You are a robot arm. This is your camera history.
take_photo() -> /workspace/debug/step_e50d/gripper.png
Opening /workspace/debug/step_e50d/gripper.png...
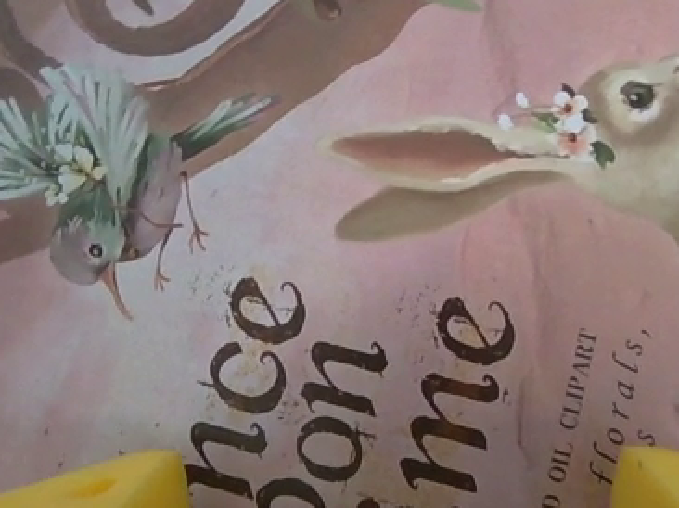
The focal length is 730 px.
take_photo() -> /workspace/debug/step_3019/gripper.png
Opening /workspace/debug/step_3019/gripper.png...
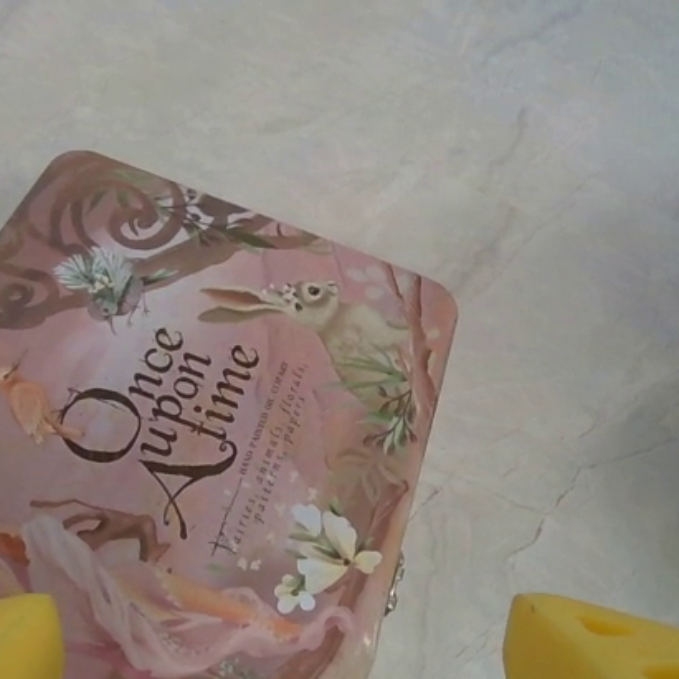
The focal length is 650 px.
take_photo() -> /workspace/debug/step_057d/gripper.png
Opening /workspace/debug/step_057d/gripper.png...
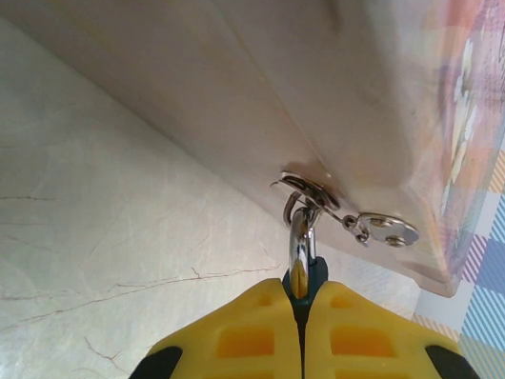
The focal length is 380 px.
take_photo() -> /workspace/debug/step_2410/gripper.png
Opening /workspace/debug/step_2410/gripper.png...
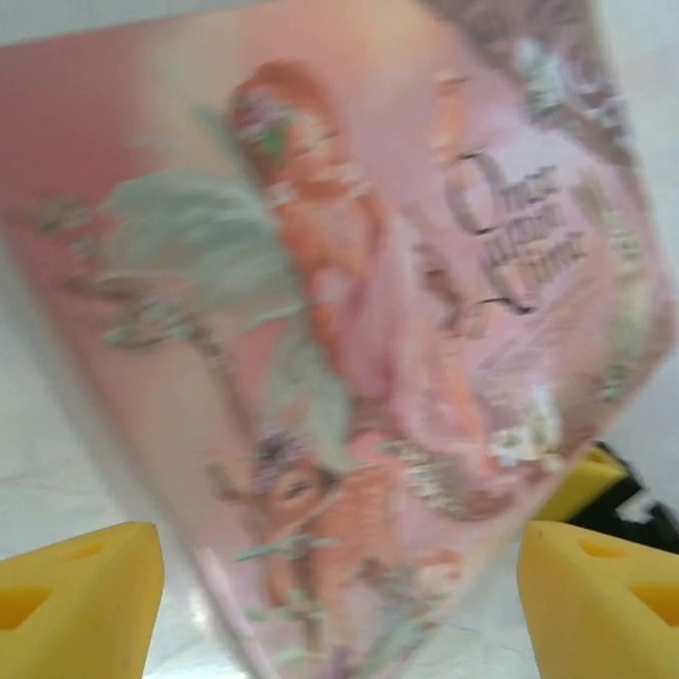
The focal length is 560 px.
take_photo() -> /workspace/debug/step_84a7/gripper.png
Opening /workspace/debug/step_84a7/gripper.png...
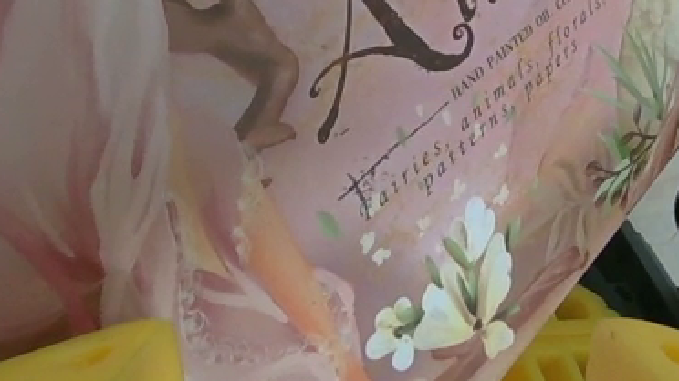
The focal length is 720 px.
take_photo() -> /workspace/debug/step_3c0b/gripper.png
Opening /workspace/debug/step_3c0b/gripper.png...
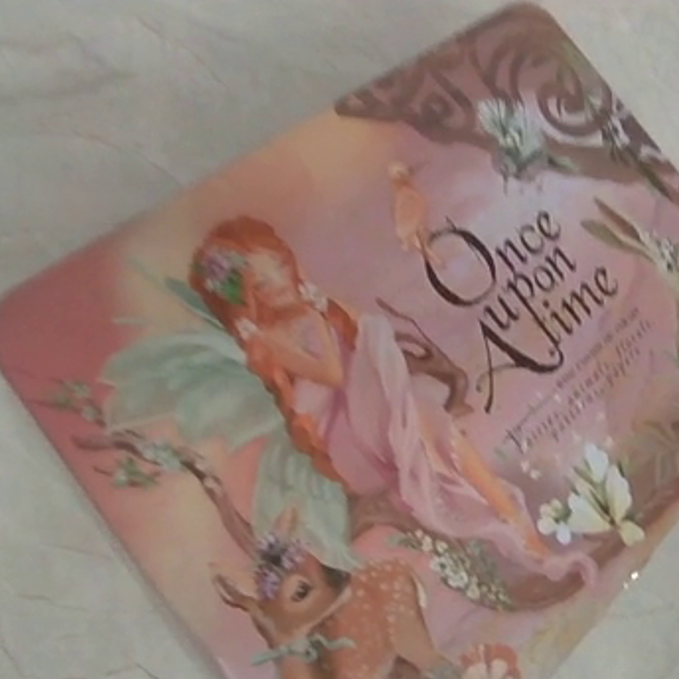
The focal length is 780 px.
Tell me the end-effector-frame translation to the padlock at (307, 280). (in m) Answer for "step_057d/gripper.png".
Right 0.001 m / up 0.010 m / back 0.002 m.
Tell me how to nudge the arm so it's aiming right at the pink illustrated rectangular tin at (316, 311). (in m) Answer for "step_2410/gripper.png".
Left 0.006 m / up 0.016 m.
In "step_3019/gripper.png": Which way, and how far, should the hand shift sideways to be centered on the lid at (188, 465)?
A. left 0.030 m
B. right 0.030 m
A
